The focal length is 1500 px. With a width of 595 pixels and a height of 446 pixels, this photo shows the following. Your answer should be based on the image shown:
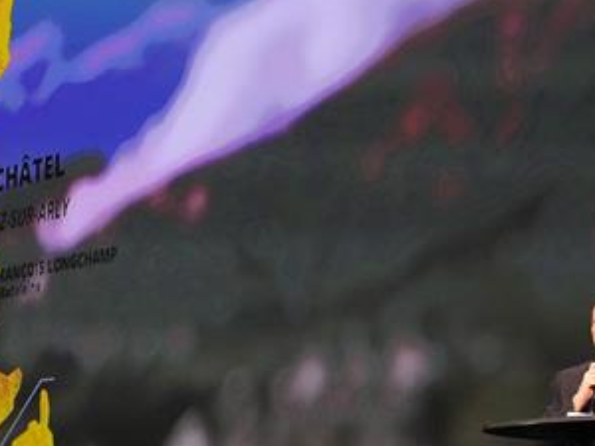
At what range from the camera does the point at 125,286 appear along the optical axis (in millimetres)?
5009

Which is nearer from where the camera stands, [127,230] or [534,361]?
[534,361]

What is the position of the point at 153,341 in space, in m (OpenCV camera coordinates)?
(-0.47, 0.39, 4.92)

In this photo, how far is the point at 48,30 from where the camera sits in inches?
211

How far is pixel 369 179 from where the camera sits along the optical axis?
4.58 meters

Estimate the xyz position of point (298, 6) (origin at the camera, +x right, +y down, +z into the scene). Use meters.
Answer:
(0.00, -0.69, 4.77)

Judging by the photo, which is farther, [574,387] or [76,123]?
[76,123]

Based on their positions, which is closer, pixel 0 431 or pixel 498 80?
pixel 498 80

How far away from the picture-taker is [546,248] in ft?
13.9

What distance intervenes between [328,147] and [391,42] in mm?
376

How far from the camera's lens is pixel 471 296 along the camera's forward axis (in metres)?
4.33

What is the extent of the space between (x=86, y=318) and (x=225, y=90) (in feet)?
3.03

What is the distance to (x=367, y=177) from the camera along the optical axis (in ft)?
15.0

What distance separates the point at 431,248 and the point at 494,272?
22 centimetres

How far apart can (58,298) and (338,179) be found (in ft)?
3.77

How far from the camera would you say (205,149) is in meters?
4.88

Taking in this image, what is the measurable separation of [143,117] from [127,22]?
0.36 meters

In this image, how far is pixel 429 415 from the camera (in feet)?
14.2

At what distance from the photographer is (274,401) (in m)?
4.60

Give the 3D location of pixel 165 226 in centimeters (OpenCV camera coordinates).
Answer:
(-44, 1, 495)

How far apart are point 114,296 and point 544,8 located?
1712 millimetres
